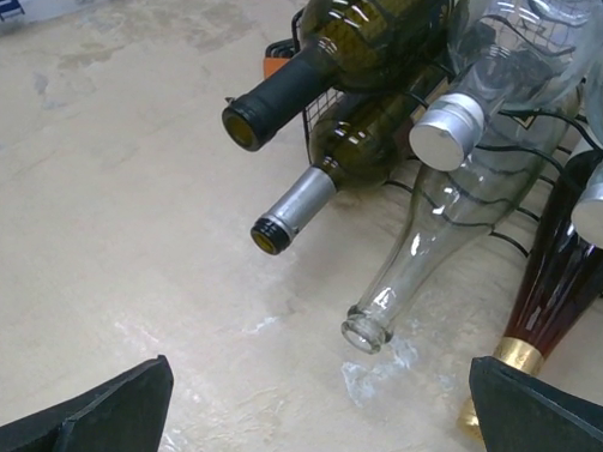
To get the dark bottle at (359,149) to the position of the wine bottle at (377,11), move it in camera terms 0.2 in to the right, 2.8 in up and 3.1 in back.
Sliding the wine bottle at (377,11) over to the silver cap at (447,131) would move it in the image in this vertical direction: down.
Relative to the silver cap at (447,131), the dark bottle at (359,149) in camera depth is farther.
